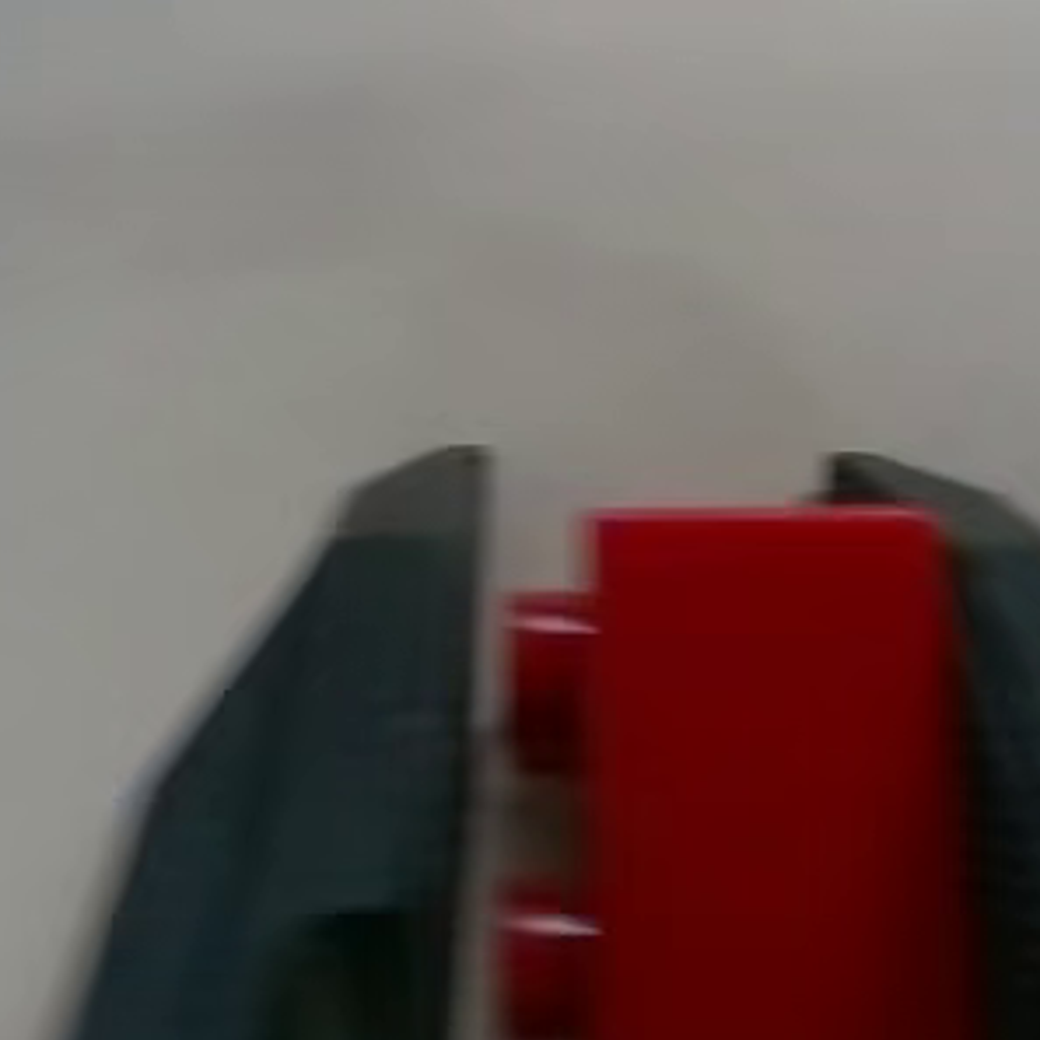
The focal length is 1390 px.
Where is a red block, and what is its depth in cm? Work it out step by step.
Location: (782, 961)
Endpoints: (591, 836), (965, 827)
Apparent size = √((965 - 591)² + (836 - 827)²) = 374 px
Physical size ≈ 2.0 cm
Distance = focal length · physical size / apparent size = 1390 · 2.0 / 374 = 7.4 cm
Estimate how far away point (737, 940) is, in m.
0.075
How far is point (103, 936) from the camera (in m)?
0.063
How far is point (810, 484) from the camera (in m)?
0.095
